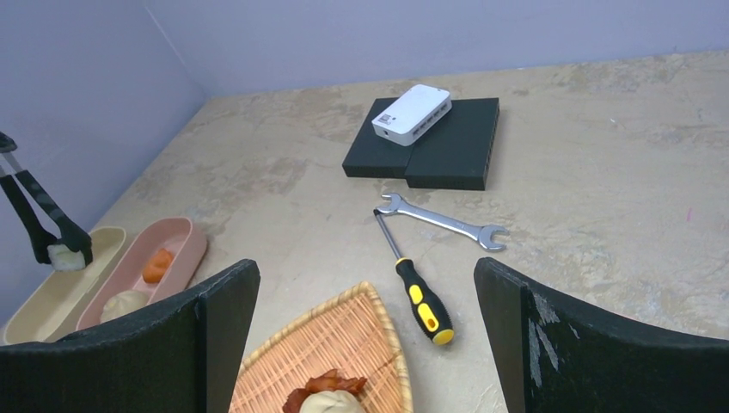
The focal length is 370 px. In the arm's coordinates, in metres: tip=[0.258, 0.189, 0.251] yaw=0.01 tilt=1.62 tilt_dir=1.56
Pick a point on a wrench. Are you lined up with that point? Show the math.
Wrench: at (479, 234)
Going straight down, the gripper lands: below the picture
Gap right in the picture ≈ 0.059 m
Gap up in the picture ≈ 0.193 m
Picture right, in the arm's axes = (cos(yaw), sin(yaw)) = (cos(0.01), sin(0.01)) = (1.000, 0.010)
Picture up, in the arm's axes = (-sin(yaw), cos(yaw)) = (-0.010, 1.000)
Move = gap right × picture right + gap up × picture up = 0.059 × (1.000, 0.010) + 0.193 × (-0.010, 1.000) = (0.057, 0.194) m
Goal = tip + move = (0.258, 0.189) + (0.057, 0.194) = (0.315, 0.383) m
Distance to move = √(0.057² + 0.194²) = 0.202 m
Lined up (within 0.02 m)? 0.202 ≥ 0.02, so no
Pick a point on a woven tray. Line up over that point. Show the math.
Woven tray: at (340, 337)
Going straight down, the gripper lands: below the picture
Gap right in the picture ≈ -0.097 m
Gap up in the picture ≈ 0.093 m
Picture right, in the arm's axes = (cos(yaw), sin(yaw)) = (cos(0.01), sin(0.01)) = (1.000, 0.010)
Picture up, in the arm's axes = (-sin(yaw), cos(yaw)) = (-0.010, 1.000)
Move = gap right × picture right + gap up × picture up = -0.097 × (1.000, 0.010) + 0.093 × (-0.010, 1.000) = (-0.098, 0.092) m
Goal = tip + move = (0.258, 0.189) + (-0.098, 0.092) = (0.160, 0.281) m
Distance to move = √((-0.098)² + 0.092²) = 0.134 m
Lined up before moving (within 0.02 m)? 0.134 ≥ 0.02, so no
